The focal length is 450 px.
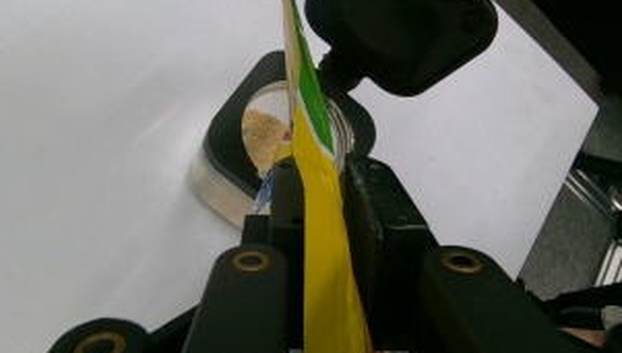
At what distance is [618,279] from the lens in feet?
4.475

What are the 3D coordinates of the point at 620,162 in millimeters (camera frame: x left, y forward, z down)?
(-886, 1336, -41)

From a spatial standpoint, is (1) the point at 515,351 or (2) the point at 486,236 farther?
(2) the point at 486,236

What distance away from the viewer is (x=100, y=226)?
0.250 metres

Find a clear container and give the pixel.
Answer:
(244, 149)

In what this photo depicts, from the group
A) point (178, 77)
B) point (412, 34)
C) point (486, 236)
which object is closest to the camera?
point (412, 34)

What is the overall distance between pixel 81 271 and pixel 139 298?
35 mm

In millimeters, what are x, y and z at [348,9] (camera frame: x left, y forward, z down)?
(-17, 207, -76)

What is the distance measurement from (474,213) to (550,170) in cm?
9.6

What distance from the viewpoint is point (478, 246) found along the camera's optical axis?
352 millimetres

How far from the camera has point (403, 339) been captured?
8.5 cm

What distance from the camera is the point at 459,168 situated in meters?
0.362

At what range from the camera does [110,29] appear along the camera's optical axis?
279mm

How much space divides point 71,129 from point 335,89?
15.7 cm

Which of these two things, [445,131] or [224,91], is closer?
[224,91]

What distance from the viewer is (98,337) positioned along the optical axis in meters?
0.059

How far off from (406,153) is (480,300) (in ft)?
0.936

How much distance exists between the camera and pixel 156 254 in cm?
25.8
